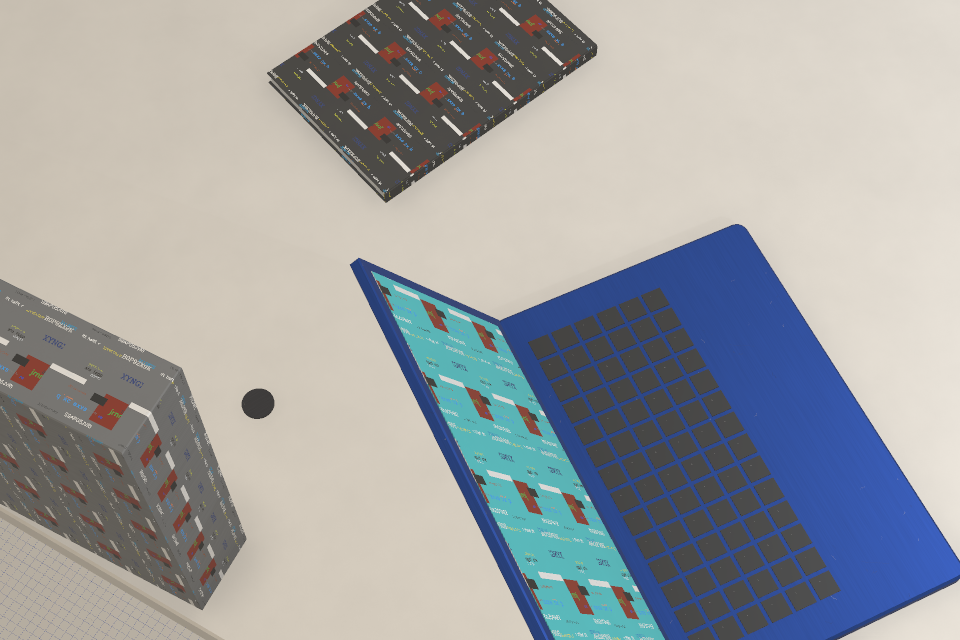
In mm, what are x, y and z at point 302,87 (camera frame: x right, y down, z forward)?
(-145, -190, 1249)

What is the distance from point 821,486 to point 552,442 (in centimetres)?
19.4

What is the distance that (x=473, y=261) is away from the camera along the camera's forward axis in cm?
118.7

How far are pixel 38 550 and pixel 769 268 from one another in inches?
37.47

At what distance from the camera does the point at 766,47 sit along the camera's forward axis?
128.6cm

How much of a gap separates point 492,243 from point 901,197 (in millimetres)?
328

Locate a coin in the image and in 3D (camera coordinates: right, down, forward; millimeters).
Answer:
[258, 403], at (-163, 62, 1127)

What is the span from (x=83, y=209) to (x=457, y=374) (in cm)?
38.3

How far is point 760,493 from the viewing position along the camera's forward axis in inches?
42.63

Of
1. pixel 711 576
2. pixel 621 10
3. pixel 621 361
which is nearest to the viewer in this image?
pixel 711 576

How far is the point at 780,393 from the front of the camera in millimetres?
1121

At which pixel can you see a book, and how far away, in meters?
[426, 79], 1.253 meters

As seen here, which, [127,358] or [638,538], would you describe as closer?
[127,358]

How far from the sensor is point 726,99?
1261mm

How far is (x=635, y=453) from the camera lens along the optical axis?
1.098 meters

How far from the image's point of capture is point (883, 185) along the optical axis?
1.221m

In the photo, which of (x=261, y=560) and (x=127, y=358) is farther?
(x=261, y=560)

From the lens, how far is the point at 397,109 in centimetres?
123.9

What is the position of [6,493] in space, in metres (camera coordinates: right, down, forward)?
(-0.325, 0.119, 1.049)
